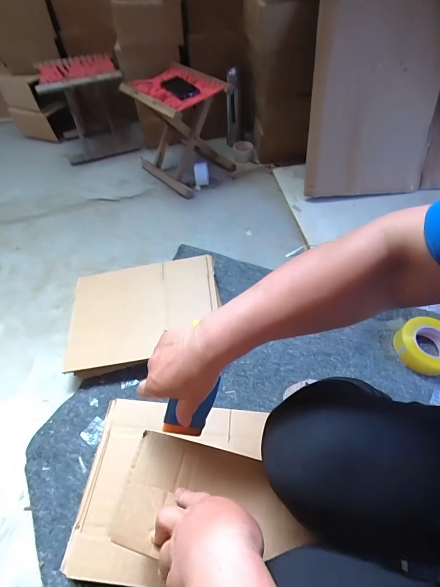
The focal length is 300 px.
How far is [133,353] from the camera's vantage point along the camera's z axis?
0.72 metres

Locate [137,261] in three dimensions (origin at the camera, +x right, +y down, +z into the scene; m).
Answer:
(-0.280, -0.109, 1.025)

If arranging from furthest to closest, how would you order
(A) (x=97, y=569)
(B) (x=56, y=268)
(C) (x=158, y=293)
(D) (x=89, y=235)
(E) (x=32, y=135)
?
(E) (x=32, y=135) → (D) (x=89, y=235) → (B) (x=56, y=268) → (C) (x=158, y=293) → (A) (x=97, y=569)

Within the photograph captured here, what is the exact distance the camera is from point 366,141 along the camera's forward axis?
106.5 centimetres

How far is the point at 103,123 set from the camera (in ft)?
4.56

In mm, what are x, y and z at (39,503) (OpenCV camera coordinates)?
(-343, 397, 570)

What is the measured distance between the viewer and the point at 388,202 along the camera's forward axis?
1.07m

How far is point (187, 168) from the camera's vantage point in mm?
1301

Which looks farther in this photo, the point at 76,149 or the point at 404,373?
the point at 76,149

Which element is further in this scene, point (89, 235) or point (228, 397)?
point (89, 235)

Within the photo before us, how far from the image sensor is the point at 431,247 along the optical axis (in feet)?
0.80

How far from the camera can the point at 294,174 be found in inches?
46.15

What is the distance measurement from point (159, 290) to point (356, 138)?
842 millimetres

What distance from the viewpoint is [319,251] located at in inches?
12.03

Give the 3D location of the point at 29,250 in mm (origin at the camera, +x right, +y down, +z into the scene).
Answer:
(-679, -152, 1075)

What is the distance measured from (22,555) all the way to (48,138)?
1.64m

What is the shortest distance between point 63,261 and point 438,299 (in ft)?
3.43

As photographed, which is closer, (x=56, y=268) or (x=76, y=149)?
(x=56, y=268)

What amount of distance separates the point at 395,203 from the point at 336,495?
1.08m

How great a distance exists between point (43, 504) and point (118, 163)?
1.29 metres

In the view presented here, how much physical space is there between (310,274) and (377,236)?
67mm

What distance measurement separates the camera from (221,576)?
0.21 meters

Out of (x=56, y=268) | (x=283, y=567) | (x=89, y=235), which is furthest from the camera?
(x=89, y=235)
